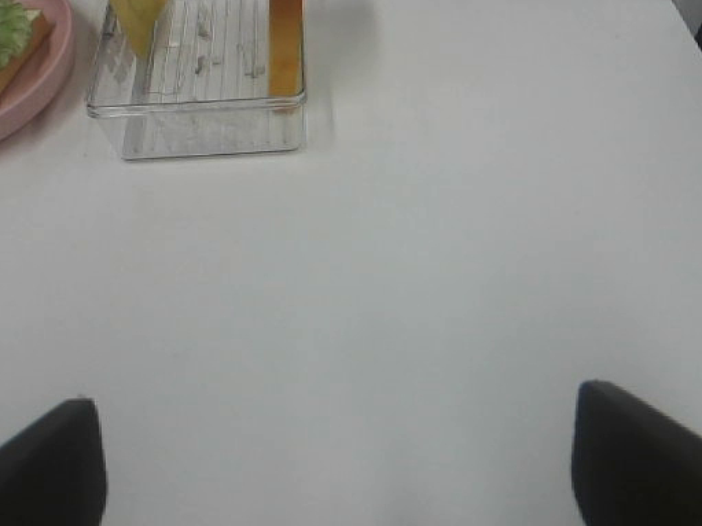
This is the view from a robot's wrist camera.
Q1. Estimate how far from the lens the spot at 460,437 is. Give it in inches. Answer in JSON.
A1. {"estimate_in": 13.2}

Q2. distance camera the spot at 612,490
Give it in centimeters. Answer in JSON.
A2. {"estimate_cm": 10.8}

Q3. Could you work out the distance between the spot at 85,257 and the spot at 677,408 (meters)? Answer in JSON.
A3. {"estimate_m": 0.326}

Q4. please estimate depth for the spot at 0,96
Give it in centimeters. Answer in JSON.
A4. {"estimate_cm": 46.2}

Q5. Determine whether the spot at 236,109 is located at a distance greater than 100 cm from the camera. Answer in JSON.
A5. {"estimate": false}

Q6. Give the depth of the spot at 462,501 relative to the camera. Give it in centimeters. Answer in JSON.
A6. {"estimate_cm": 31.7}

